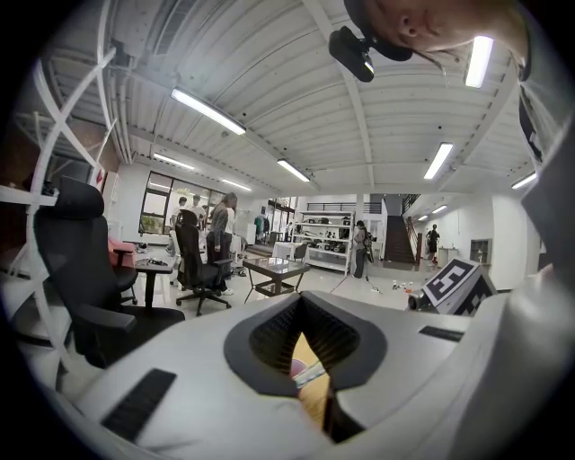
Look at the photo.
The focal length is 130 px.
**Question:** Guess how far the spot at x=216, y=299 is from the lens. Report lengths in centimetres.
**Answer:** 134.1

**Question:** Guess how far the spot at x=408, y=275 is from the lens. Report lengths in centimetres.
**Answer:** 283.4

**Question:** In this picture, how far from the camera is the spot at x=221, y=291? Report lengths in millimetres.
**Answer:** 1620

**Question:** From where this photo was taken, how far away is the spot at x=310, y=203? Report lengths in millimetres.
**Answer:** 4723

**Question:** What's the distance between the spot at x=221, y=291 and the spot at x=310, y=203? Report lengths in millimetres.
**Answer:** 3873

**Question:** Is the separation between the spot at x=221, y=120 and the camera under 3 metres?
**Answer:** Yes.

